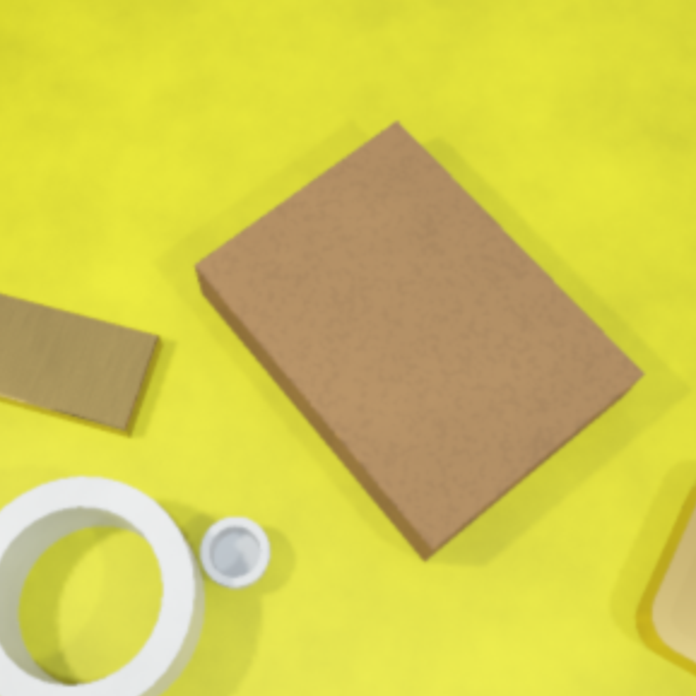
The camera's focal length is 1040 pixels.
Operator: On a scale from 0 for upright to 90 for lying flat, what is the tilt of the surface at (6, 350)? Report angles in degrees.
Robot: 90
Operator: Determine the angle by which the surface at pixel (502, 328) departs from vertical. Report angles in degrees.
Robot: 90
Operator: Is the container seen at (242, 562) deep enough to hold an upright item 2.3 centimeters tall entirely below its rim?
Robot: no
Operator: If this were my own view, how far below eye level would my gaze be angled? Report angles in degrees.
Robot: 70
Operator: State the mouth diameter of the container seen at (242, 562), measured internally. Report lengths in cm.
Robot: 2.4
